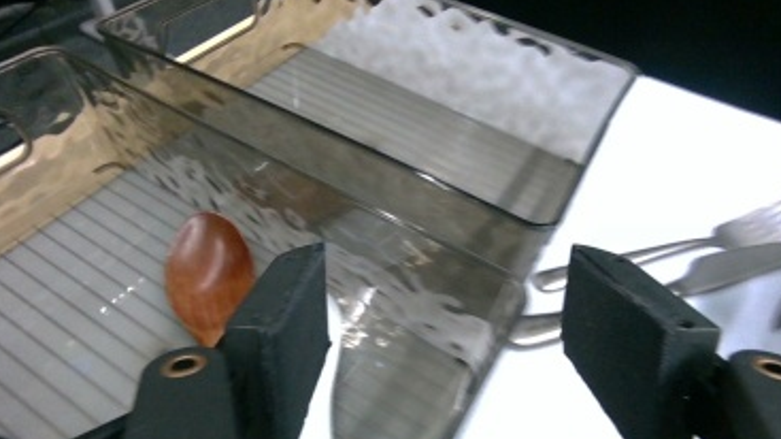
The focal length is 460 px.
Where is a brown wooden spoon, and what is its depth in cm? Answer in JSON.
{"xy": [209, 269], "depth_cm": 21.6}
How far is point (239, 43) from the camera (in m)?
0.333
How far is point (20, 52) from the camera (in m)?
1.415
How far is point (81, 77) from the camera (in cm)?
23.6
